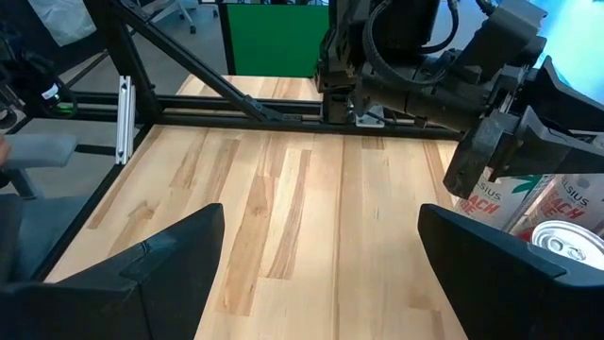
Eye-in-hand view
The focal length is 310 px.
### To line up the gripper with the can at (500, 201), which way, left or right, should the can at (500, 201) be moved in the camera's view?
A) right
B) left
B

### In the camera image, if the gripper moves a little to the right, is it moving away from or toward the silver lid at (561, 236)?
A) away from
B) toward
B

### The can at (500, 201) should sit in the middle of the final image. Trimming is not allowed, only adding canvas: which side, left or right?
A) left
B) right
B

